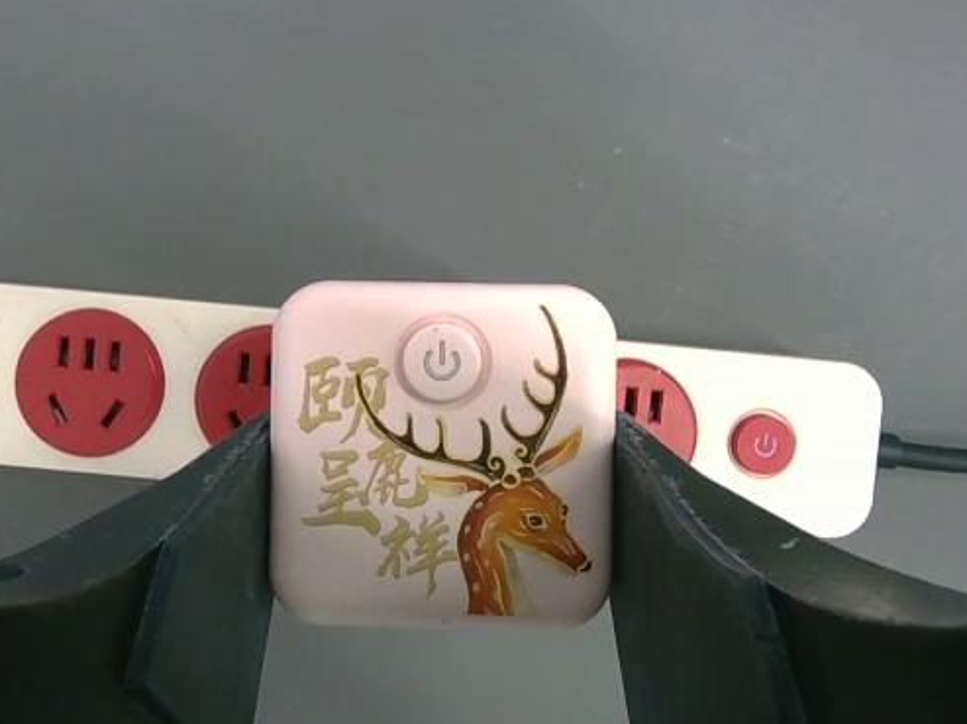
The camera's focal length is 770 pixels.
Q: If a vertical line is drawn on the image halfway between the long cream power strip at (x=14, y=383) and the pale pink cube at (x=446, y=540), is the pale pink cube at (x=446, y=540) to its right or left?
A: Right.
Q: If the long cream power strip at (x=14, y=383) and the pale pink cube at (x=446, y=540) traded places in a tray, with the pale pink cube at (x=446, y=540) moving to where the long cream power strip at (x=14, y=383) is, which way in the image would the pale pink cube at (x=446, y=540) move, right or left?
A: Left.
Q: Relative to the pale pink cube at (x=446, y=540), does the long cream power strip at (x=14, y=383) belong to the background or the foreground of the shot?
A: The background.
Q: If an editor dragged the two together until they overlapped, respecting occlusion by depth, which of the pale pink cube at (x=446, y=540) or the long cream power strip at (x=14, y=383) would stay fully visible?
A: The pale pink cube.
